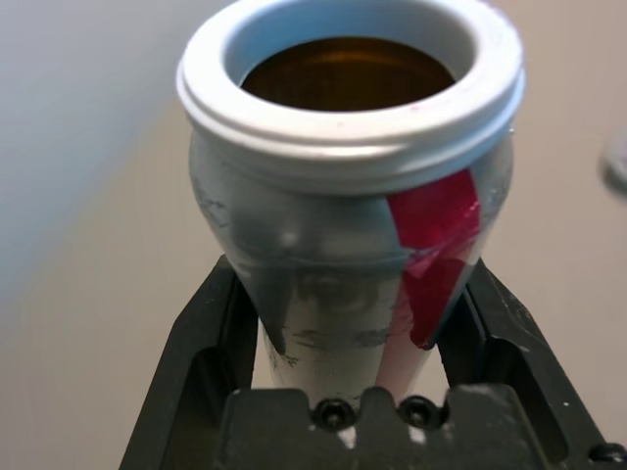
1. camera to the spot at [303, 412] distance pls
~64 millimetres
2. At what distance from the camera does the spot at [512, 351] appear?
~80 millimetres
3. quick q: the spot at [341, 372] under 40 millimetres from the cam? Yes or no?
no
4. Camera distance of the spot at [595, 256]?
~186 millimetres
